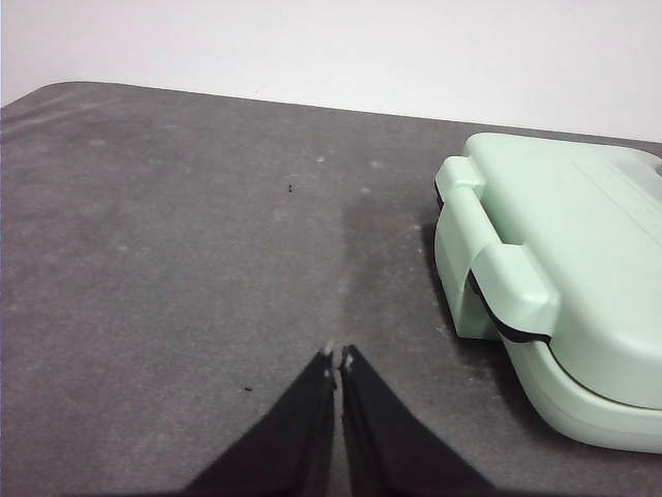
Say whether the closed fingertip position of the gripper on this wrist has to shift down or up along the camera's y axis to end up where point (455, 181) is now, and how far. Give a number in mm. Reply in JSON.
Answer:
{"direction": "up", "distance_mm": 77}

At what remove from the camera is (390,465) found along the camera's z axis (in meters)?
0.071

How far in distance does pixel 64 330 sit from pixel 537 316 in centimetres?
25.6

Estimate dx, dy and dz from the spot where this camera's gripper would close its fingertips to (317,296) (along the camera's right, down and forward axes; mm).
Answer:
(-16, 3, 202)

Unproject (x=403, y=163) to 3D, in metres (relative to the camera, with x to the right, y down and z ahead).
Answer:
(0.076, -0.100, 0.546)

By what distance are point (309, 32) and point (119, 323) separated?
49.5 cm

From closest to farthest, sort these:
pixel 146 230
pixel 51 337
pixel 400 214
pixel 51 337 → pixel 146 230 → pixel 400 214

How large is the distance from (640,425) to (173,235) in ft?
1.045

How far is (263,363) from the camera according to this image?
26.9 centimetres

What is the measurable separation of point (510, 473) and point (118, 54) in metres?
0.668

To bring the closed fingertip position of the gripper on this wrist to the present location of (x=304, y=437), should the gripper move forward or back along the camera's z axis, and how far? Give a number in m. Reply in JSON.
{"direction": "back", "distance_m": 0.044}

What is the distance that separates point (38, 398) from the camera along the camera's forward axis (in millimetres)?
234

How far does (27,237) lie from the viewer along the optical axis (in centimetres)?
34.2

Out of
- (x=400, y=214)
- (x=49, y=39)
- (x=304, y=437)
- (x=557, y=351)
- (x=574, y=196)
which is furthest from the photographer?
(x=49, y=39)

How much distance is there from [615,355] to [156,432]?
0.680 feet

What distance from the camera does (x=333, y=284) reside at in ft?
1.110

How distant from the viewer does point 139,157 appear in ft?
1.558

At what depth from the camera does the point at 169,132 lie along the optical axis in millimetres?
541

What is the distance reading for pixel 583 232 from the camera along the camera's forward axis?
0.845 feet

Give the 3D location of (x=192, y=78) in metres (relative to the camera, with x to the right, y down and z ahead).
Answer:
(-0.203, -0.239, 0.659)

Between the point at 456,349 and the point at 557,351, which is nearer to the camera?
the point at 557,351

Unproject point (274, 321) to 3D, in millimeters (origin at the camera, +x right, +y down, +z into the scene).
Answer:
(-41, 46, 299)

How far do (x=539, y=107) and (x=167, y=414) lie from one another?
673 millimetres

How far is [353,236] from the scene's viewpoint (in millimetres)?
397

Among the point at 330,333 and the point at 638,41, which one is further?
the point at 638,41

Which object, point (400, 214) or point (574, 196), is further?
point (400, 214)

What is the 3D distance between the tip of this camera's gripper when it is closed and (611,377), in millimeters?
135
